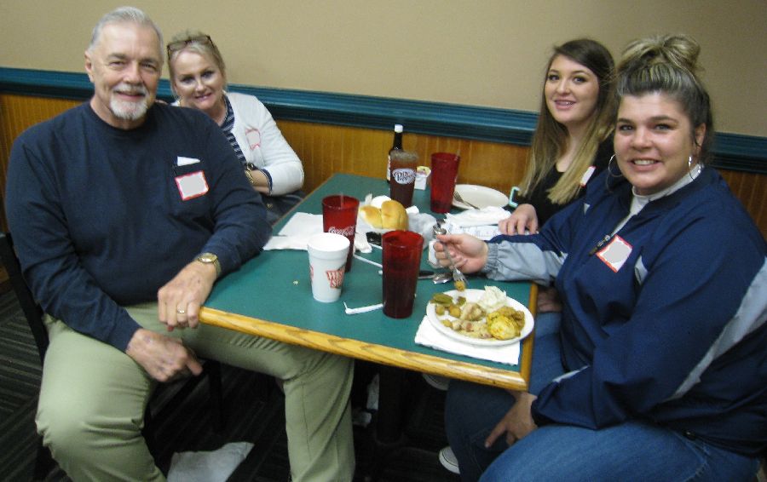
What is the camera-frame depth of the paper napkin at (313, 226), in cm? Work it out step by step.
Opposite edges: (264, 245), (371, 249)
Actual span across the line of sight ≈ 31.7 cm
Span in the image = sqrt((371 - 264)^2 + (249 - 245)^2) = 107 px
Focal length ≈ 530 px
Distance from the camera = focal length * actual span / span in the image = 530 * 31.7 / 107 = 157.0 cm
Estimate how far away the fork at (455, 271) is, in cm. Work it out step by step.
Opposite edges: (446, 247), (459, 291)
Actual span across the line of sight ≈ 12.1 cm
Span in the image = sqrt((459 - 446)^2 + (291 - 247)^2) = 46 px
Distance from the camera = focal length * actual span / span in the image = 530 * 12.1 / 46 = 139.4 cm
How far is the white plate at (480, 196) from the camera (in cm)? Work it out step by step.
Opposite edges: (453, 195), (508, 199)
Actual span across the line of sight ≈ 21.4 cm
Span in the image = sqrt((508 - 453)^2 + (199 - 195)^2) = 55 px
Distance from the camera = focal length * actual span / span in the image = 530 * 21.4 / 55 = 206.2 cm
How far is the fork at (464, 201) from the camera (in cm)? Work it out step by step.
Opposite edges: (454, 191), (477, 209)
Actual span across the line of sight ≈ 10.8 cm
Span in the image = sqrt((477 - 454)^2 + (209 - 191)^2) = 29 px
Distance from the camera = focal length * actual span / span in the image = 530 * 10.8 / 29 = 197.4 cm
